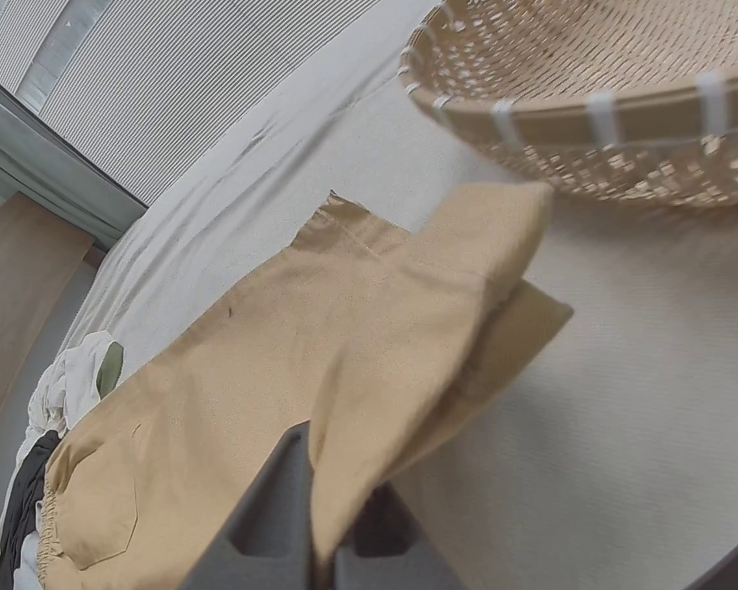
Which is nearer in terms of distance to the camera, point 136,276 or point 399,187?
point 399,187

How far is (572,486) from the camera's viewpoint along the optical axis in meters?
0.103

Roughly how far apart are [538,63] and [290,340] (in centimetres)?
26.0

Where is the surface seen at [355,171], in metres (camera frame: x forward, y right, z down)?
(0.294, -0.011, -0.112)

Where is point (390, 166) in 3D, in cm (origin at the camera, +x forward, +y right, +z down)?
(26.5, 1.9, -10.5)

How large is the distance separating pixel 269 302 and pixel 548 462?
0.178 metres

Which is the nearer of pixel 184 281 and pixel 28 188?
pixel 184 281

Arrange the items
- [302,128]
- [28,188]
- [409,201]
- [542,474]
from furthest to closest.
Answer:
[28,188] > [302,128] > [409,201] > [542,474]

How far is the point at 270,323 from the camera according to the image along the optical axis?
0.207 metres

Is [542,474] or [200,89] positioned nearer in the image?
[542,474]

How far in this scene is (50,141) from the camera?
2.578 ft

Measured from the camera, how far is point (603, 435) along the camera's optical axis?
0.104m

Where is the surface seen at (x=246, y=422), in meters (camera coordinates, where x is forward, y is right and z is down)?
(0.167, -0.063, 0.069)

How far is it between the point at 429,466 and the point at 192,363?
0.597 ft

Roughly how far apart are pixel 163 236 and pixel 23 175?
882mm

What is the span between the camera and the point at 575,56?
0.622ft

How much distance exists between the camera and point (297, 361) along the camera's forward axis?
6.89 inches

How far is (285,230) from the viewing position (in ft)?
1.024

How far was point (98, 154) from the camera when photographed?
35.95 inches

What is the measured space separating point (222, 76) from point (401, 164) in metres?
1.011

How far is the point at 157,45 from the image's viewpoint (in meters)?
0.751

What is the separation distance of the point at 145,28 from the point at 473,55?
1.127 meters

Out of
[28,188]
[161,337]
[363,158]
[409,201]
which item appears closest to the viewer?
[409,201]
